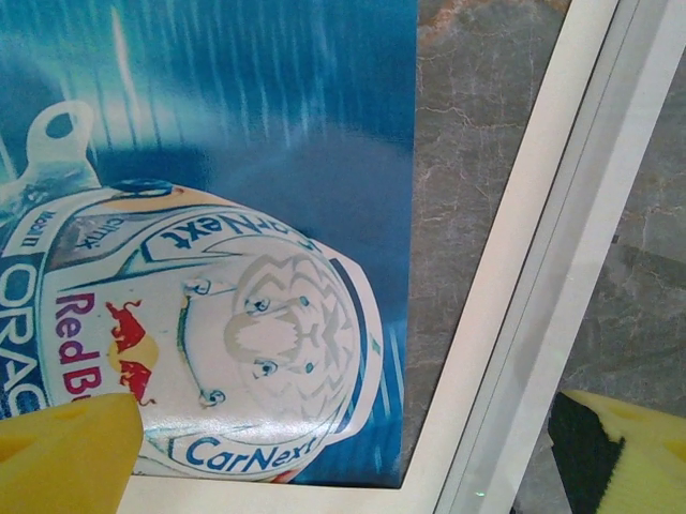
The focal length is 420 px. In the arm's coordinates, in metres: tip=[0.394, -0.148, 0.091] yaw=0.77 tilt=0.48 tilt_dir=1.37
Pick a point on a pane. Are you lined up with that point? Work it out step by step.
Pane: pixel (627, 356)
Going straight down, the gripper lands at: (267, 316)
Error right in the picture ~ 0.207 m
Error up in the picture ~ -0.053 m
Picture right, in the arm's axes = (cos(yaw), sin(yaw)) = (cos(0.77), sin(0.77)) = (0.718, 0.696)
Picture up, in the arm's axes = (-sin(yaw), cos(yaw)) = (-0.696, 0.718)
Move = error right * picture right + error up * picture up = 0.207 * (0.718, 0.696) + (-0.053) * (-0.696, 0.718) = (0.186, 0.106) m
Target = tip + move = (0.394, -0.148) + (0.186, 0.106) = (0.580, -0.042) m
Distance to move = sqrt(0.186**2 + 0.106**2) = 0.214 m
Lined up (within 0.02 m)? 0.214 >= 0.02, so no
